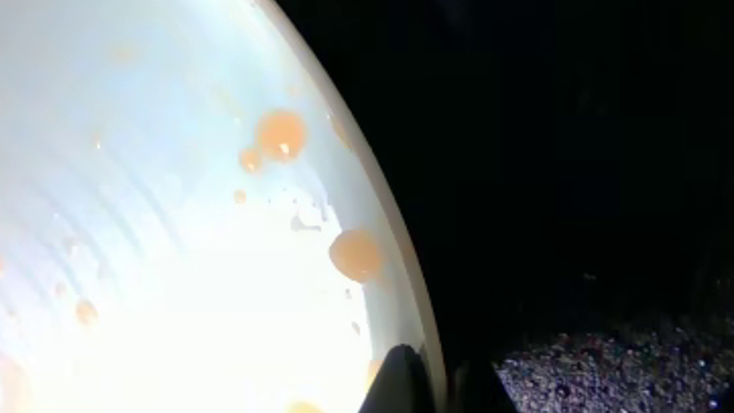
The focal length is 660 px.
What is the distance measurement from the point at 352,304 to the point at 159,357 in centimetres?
3.6

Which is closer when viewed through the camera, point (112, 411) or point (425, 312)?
point (425, 312)

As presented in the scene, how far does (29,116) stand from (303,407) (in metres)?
0.06

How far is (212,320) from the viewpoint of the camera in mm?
108

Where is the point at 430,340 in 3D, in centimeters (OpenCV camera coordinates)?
(0.9, 1.9, 9.5)

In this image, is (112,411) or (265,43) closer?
(265,43)

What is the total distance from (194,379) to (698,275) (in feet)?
0.26

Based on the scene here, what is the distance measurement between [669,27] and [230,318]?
0.08 meters

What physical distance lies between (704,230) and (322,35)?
0.201 ft

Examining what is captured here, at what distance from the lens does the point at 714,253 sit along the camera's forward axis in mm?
90

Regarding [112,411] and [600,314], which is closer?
[600,314]

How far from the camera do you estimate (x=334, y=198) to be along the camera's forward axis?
95 mm

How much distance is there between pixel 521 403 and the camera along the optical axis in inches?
4.13

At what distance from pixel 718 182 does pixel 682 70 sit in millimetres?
16

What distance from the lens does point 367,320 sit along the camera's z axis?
0.325ft

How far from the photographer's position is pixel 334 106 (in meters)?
0.09

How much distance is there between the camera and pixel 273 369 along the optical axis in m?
0.11

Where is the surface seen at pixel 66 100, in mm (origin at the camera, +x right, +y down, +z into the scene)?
(-46, -16, 104)

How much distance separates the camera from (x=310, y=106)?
0.09 metres

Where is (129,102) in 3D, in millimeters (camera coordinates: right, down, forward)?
(-36, -16, 101)

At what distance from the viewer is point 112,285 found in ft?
0.37
